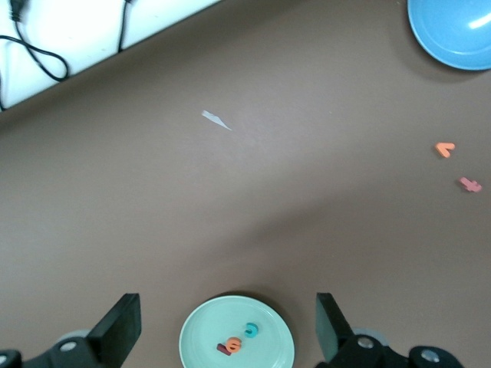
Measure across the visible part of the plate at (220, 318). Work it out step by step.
Actual span ≈ 18.6 cm
Edges: (181, 331), (290, 331)
Span in pixels = 290 − 181 = 109 px
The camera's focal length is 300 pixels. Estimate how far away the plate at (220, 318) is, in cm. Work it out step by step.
Depth = focal length × actual span ÷ span in pixels = 300 × 18.6 ÷ 109 = 51.2 cm
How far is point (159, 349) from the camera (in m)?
0.542
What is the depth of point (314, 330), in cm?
51.3
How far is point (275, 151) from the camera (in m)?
0.481
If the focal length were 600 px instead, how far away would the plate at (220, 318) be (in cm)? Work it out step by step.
Depth = focal length × actual span ÷ span in pixels = 600 × 18.6 ÷ 109 = 102.4 cm
